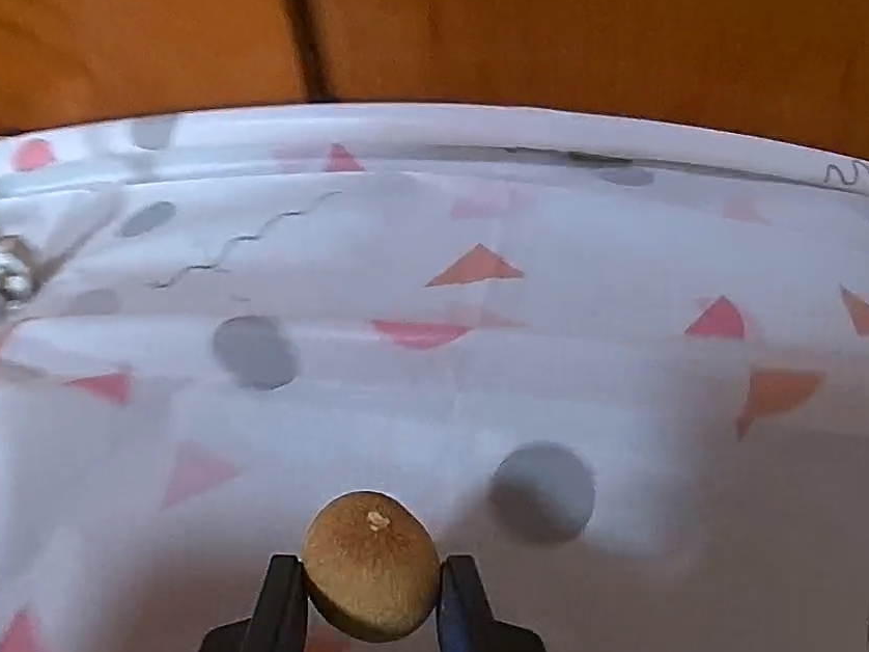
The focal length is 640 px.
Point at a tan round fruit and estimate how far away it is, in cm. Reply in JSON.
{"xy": [369, 557], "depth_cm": 10.7}
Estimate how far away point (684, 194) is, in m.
0.235
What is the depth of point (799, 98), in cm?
22.1
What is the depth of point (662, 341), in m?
0.168
